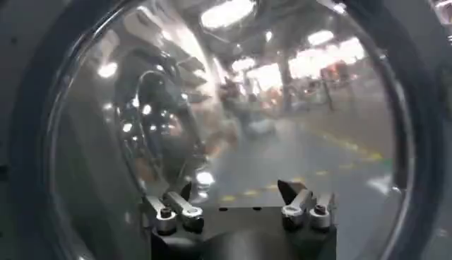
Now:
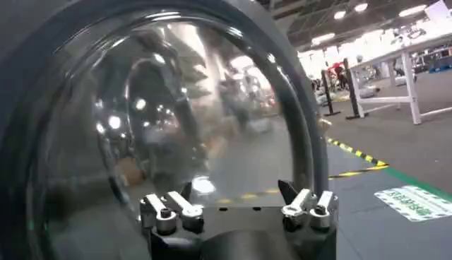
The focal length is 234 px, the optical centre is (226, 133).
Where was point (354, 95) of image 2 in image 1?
[352, 92]
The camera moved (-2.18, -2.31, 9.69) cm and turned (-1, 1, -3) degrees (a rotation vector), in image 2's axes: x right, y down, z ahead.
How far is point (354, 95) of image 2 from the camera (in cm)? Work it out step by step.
Same point in image 1: (352, 92)
Lens distortion: small
Without the rotation = (352, 92) rotated by (1, -1, 3) degrees = (349, 95)
Disparity in x = 349 - 354 = -5 px, too small to triangulate
Depth: about 365.2 cm
